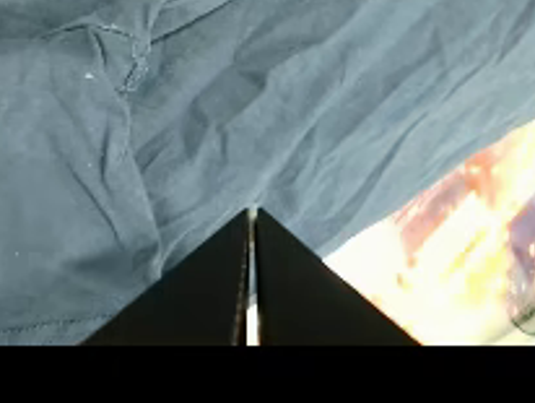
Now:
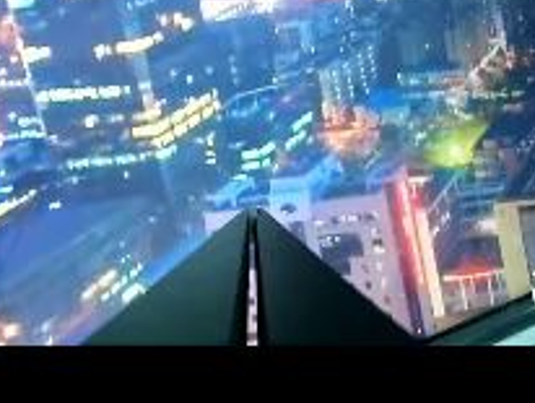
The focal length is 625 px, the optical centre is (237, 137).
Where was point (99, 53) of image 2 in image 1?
out of view
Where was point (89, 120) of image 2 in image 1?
out of view
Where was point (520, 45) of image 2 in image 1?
out of view
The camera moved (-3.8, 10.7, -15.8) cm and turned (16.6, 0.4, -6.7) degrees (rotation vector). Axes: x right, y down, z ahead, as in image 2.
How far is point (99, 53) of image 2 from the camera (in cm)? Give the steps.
Same point in image 1: out of view, so can't triangulate
Estimated depth ≈ 37.5 cm
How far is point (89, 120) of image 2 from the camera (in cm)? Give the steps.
Same point in image 1: out of view, so can't triangulate
Estimated depth ≈ 37.4 cm
